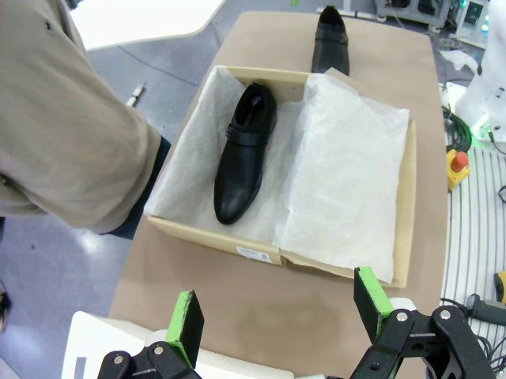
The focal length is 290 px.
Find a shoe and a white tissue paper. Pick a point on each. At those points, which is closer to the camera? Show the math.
Shoe: at (238, 181), depth ≈ 50.5 cm
White tissue paper: at (322, 207), depth ≈ 41.4 cm
Compare the depths: 41.4 < 50.5
Answer: white tissue paper
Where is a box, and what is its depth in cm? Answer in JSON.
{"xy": [285, 84], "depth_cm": 53.9}
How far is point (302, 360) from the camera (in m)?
0.418
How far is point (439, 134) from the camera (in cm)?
53.5
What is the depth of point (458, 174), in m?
0.569
